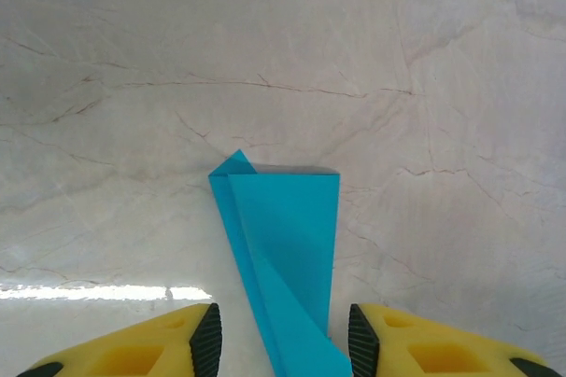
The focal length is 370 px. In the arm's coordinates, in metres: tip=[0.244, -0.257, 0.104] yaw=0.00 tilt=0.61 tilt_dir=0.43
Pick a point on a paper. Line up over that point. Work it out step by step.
Paper: pixel (279, 216)
Spot straight below the gripper: (178, 228)
Gap right in the image ≈ 0.051 m
Gap up in the image ≈ -0.002 m
Image right, in the arm's axes = (cos(yaw), sin(yaw)) = (cos(0.00), sin(0.00)) = (1.000, 0.000)
Image up, in the arm's axes = (-sin(yaw), cos(yaw)) = (0.000, 1.000)
Move = gap right × image right + gap up × image up = 0.051 × (1.000, 0.000) + (-0.002) × (0.000, 1.000) = (0.051, -0.002) m
Target = tip + move = (0.244, -0.257) + (0.051, -0.002) = (0.295, -0.259) m
Length of the move = √(0.051² + (-0.002)²) = 0.051 m
Lined up before moving (within 0.02 m)? 0.051 ≥ 0.02, so no
